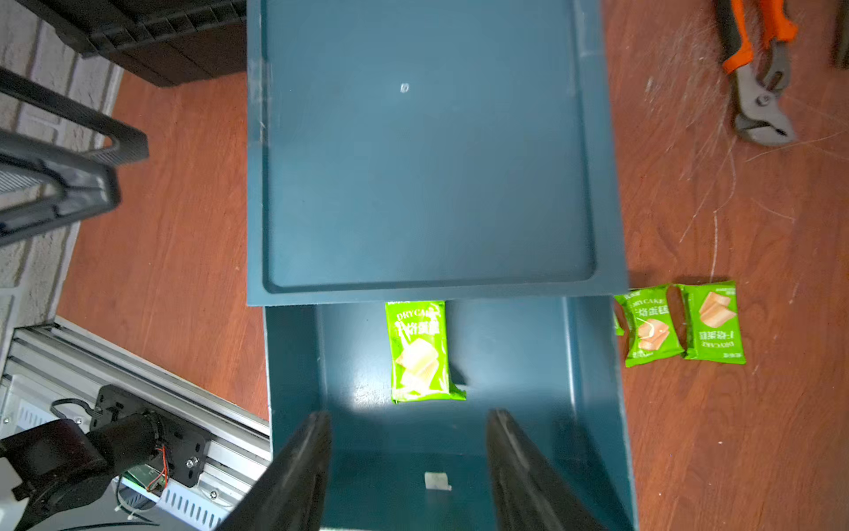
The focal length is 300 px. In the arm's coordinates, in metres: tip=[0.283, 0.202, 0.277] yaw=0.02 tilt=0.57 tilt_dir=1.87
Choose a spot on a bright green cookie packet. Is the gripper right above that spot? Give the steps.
Bright green cookie packet: pixel (414, 319)
Spot straight below the gripper: (442, 358)
Error right in the image ~ -0.019 m
Error up in the image ~ 0.023 m
Image right, in the arm's axes = (cos(yaw), sin(yaw)) = (cos(0.02), sin(0.02)) = (1.000, 0.020)
Image up, in the arm's axes = (-sin(yaw), cos(yaw)) = (-0.020, 1.000)
Move = error right * image right + error up * image up = -0.019 * (1.000, 0.020) + 0.023 * (-0.020, 1.000) = (-0.019, 0.023) m
Target = tip + move = (0.283, 0.202) + (-0.019, 0.023) = (0.264, 0.225) m
Distance to move = sqrt((-0.019)**2 + 0.023**2) = 0.030 m
Lined up (within 0.02 m)? 0.030 >= 0.02, so no
